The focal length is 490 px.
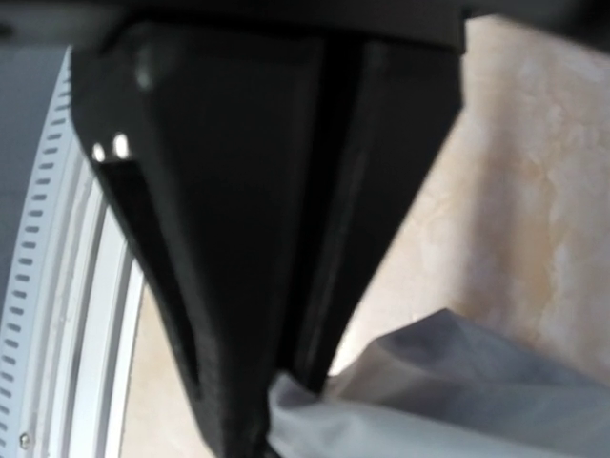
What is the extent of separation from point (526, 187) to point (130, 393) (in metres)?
0.210

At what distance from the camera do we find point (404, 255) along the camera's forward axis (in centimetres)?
18.8

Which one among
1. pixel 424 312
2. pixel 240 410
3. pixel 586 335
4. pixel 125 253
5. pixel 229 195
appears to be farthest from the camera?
pixel 125 253

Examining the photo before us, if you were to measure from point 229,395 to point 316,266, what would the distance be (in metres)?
0.025

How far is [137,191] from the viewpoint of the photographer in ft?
0.309

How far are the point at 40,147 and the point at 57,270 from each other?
0.327 feet

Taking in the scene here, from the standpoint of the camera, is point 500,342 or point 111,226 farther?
point 111,226

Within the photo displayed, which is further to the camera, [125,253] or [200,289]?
[125,253]

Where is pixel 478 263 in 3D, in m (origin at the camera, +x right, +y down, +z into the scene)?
(0.066, 0.013, 0.174)

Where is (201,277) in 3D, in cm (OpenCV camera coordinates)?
(-1.3, 0.6, 6.2)

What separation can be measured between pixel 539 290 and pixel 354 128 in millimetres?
129

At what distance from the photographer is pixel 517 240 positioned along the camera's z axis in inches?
6.66

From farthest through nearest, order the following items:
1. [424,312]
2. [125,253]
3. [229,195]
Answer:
[125,253] > [424,312] > [229,195]

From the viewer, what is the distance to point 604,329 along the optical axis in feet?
0.487

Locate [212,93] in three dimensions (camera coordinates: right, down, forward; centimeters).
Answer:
(-0.9, -1.5, 5.1)

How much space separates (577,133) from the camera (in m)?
0.167

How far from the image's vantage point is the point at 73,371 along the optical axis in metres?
0.259

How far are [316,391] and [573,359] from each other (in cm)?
11.3

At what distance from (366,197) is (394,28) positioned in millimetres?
24

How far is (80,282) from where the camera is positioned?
0.886ft

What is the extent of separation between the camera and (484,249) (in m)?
0.174

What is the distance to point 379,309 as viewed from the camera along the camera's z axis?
18.8 centimetres

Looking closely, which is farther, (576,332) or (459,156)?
(459,156)
